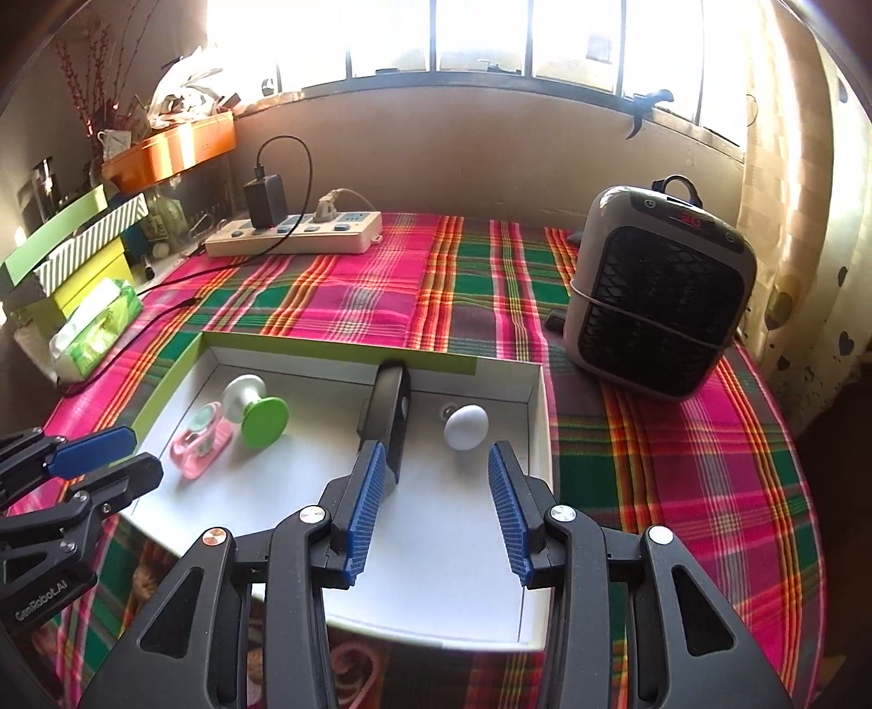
Say the depth of the small white knob at (467, 427). I need it in cm. Format: JSON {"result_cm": 17.1}
Say the depth of the pink clip. I need it in cm. Format: JSON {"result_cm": 15.8}
How much jaw opening does the small white knob at (467, 427) require (cm)? Format: JSON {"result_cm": 2.3}
